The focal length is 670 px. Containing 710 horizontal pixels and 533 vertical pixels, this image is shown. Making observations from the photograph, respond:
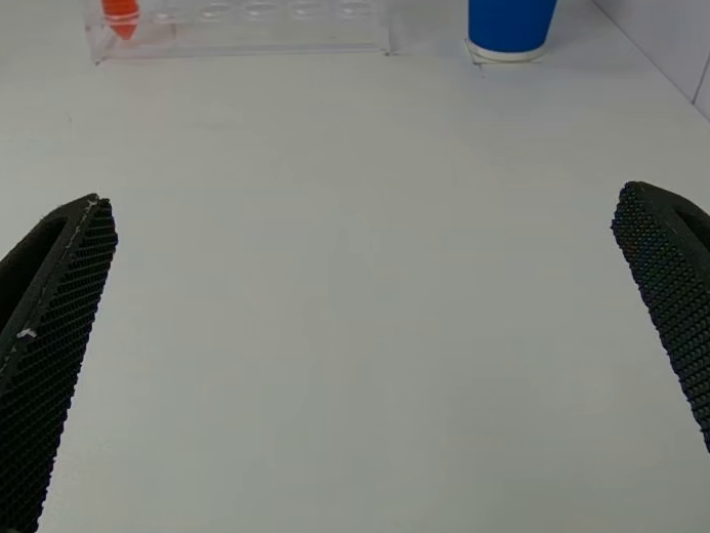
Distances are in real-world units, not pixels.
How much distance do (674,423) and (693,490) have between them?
2.8 centimetres

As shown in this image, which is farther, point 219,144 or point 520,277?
point 219,144

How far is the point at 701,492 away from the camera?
240mm

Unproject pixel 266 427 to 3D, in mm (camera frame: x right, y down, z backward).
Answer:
(-34, 61, -256)

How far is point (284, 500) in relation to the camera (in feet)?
0.767

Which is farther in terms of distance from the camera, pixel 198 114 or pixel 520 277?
pixel 198 114

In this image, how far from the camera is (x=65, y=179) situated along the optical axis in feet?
1.254

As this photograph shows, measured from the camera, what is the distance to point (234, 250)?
13.20 inches

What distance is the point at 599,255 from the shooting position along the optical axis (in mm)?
337

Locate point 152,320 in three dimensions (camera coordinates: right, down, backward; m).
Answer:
(-0.092, 0.024, -0.298)

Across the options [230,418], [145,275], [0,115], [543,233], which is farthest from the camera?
[0,115]

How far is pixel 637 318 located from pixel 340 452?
14.8 cm

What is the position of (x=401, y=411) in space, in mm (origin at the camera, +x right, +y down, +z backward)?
(17, 56, -263)

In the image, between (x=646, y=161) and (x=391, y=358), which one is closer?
(x=391, y=358)

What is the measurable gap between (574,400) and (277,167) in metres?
0.213

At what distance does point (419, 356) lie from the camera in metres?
0.285

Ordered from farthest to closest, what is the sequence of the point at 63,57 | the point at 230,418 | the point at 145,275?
the point at 63,57
the point at 145,275
the point at 230,418

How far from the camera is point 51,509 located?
22.8cm

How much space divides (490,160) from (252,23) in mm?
243

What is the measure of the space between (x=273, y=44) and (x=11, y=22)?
0.840ft

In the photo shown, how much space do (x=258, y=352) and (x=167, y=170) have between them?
0.520 ft

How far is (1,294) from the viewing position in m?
0.094

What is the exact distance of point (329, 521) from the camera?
0.228 m
